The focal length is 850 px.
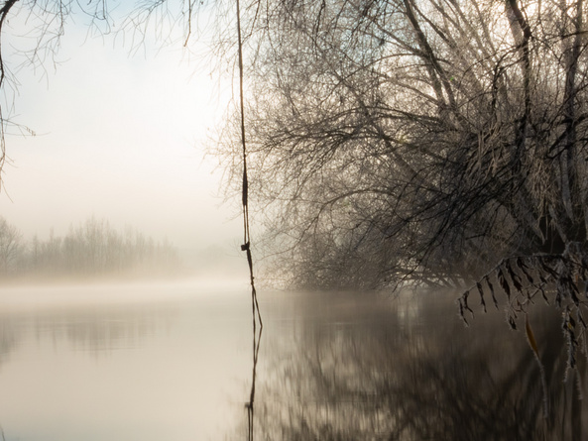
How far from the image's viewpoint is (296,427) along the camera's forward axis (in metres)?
5.34

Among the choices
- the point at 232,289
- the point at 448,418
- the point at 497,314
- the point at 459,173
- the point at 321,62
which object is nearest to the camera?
the point at 459,173

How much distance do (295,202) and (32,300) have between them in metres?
19.8

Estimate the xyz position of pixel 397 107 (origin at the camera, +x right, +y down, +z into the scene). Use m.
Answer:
(1.35, -1.47, 11.54)

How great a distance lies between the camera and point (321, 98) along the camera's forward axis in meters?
11.1

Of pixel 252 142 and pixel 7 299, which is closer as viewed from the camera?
pixel 252 142

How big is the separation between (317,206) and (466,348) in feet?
9.53

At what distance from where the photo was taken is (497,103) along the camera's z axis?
14.1 feet

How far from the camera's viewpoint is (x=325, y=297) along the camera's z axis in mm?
26461

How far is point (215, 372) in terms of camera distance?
8.17 metres

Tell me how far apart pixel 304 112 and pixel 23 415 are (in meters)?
6.40

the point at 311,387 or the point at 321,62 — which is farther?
the point at 321,62

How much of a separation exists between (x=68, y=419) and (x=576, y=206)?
3582 mm

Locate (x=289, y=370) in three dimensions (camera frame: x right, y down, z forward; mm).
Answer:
(-51, 1458, 8196)

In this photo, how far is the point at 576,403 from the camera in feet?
19.8

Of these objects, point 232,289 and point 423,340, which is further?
point 232,289

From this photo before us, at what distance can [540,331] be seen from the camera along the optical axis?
12.2 m

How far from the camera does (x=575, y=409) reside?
228 inches

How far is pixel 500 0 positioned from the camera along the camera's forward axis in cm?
552

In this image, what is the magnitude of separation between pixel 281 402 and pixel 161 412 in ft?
3.03

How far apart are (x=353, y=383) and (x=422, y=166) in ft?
11.0

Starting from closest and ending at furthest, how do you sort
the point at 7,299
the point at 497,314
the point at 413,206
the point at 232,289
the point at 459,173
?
the point at 459,173, the point at 413,206, the point at 497,314, the point at 7,299, the point at 232,289

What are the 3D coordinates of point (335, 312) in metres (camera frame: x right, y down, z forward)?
(0.88, 1.99, 18.16)
